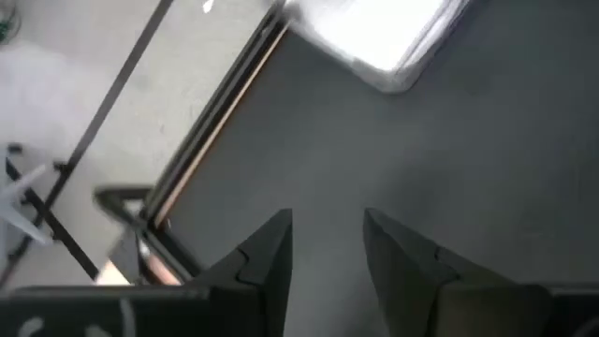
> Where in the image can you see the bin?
(x=384, y=42)
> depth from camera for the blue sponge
Not in view
